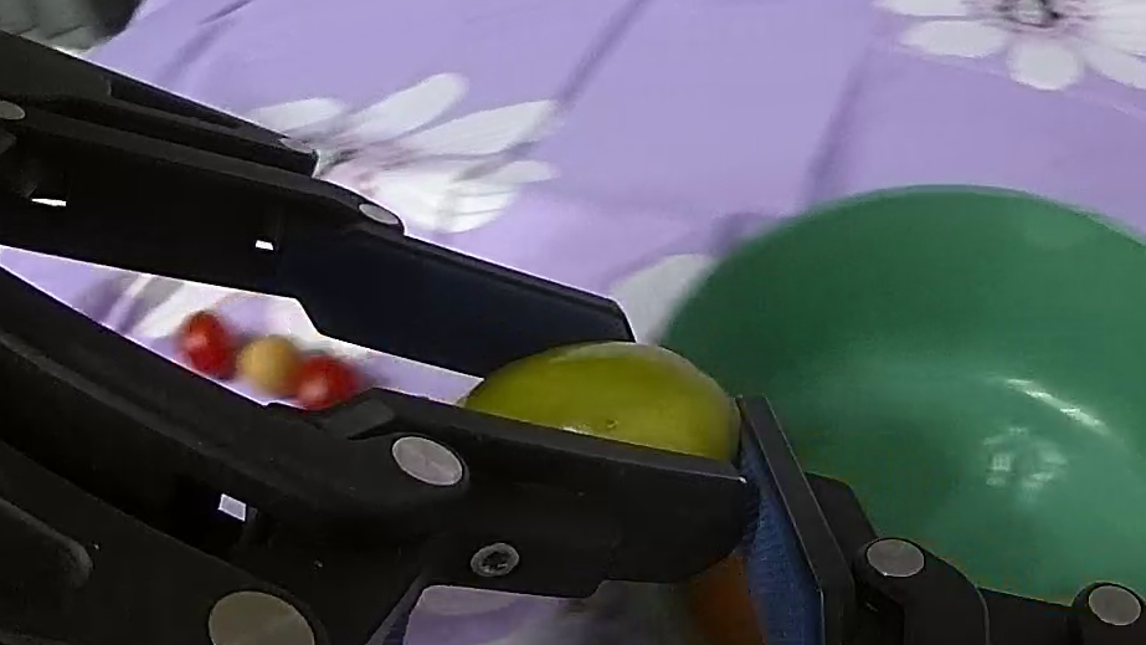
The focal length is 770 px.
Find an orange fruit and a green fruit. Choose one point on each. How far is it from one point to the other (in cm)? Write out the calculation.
Orange fruit: at (720, 612), depth: about 17.0 cm
Green fruit: at (607, 413), depth: about 9.7 cm
Difference across the image: about 7.9 cm
Depth difference = 17.0 - 9.7 = 7.3 cm
Straight-line distance = sqrt(difference across the image^2 + depth difference^2) = sqrt(7.9^2 + 7.3^2) = 10.8 cm
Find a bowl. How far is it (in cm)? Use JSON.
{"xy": [1145, 308], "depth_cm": 20.6}
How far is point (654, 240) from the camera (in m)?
0.306
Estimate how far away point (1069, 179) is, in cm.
34.9
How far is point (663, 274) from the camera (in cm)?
28.7
